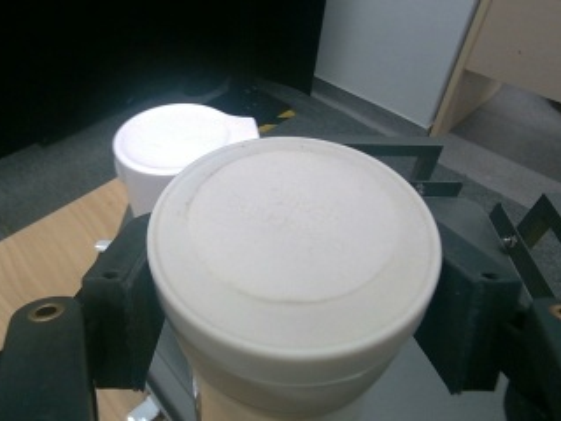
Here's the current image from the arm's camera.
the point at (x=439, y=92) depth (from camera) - 1525 millimeters
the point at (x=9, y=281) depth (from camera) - 426 millimeters
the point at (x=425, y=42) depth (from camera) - 1456 millimeters
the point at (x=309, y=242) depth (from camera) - 72 millimeters
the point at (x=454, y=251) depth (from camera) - 84 millimeters
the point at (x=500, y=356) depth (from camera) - 77 millimeters
